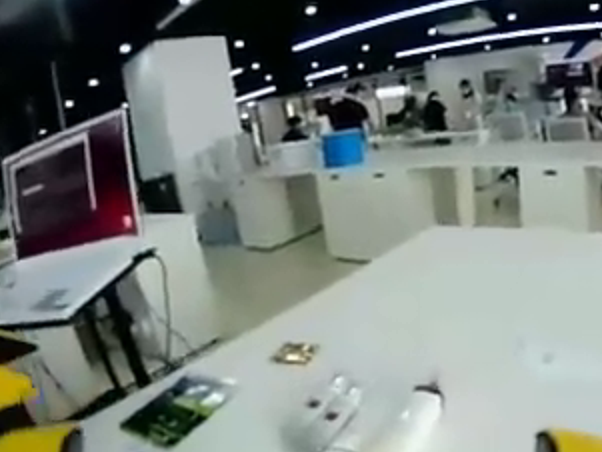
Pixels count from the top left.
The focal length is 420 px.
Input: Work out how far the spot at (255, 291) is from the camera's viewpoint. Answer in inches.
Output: The spot at (255, 291) sits about 121.1 inches away.
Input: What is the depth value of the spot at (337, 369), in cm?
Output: Somewhere near 56.1 centimeters.
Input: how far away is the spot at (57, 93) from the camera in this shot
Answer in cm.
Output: It's about 72.2 centimeters away.
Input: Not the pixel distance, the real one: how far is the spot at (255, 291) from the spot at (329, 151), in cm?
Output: Just about 122.5 centimeters.
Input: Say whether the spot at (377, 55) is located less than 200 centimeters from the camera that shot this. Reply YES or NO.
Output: NO
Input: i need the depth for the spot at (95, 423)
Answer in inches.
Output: The depth is 19.7 inches.
